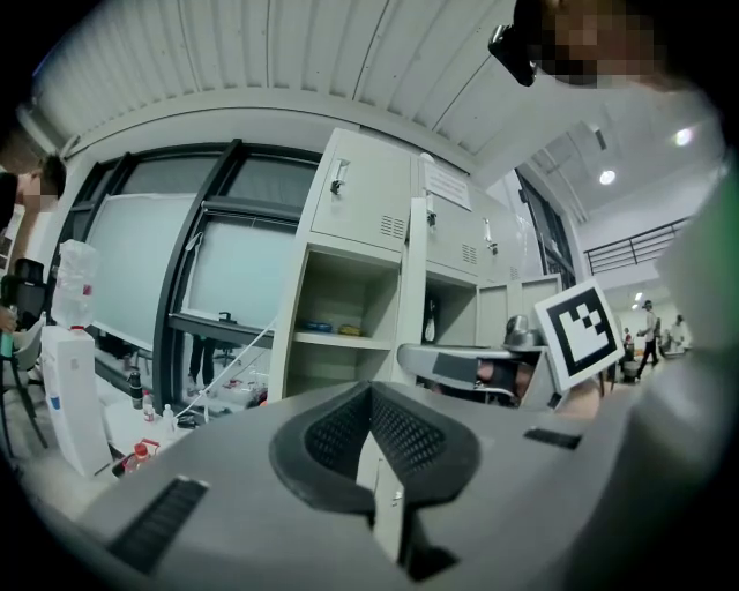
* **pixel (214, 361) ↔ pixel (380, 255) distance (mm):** 1337
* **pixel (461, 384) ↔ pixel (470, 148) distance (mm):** 2066
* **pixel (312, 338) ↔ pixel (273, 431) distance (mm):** 351
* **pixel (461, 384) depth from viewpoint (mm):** 125
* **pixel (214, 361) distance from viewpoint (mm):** 949
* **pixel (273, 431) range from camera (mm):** 53
